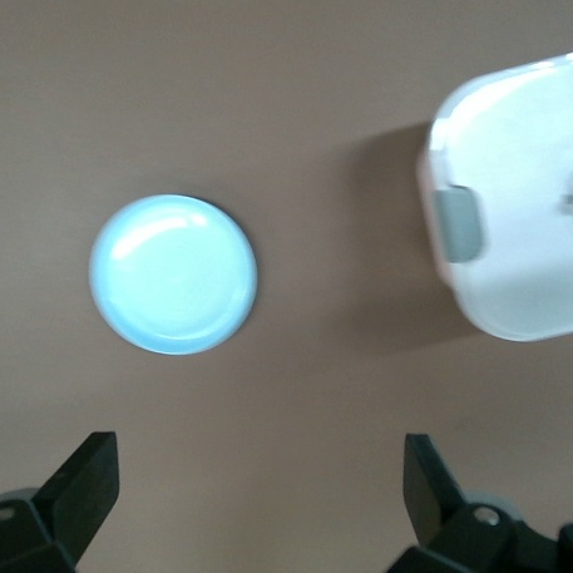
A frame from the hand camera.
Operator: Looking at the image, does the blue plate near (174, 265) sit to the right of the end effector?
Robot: no
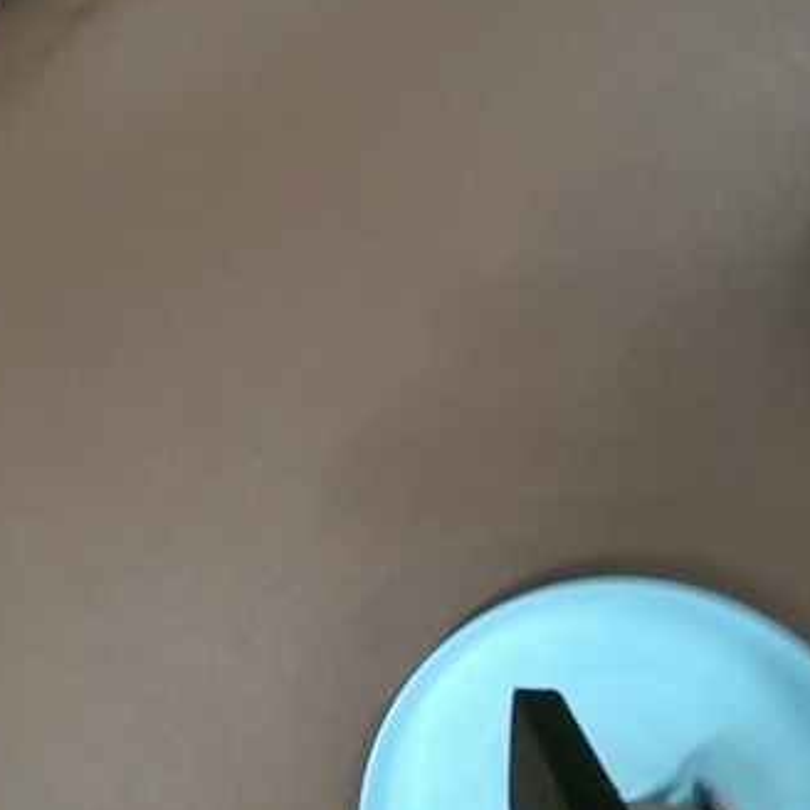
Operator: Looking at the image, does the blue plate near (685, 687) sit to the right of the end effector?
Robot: yes
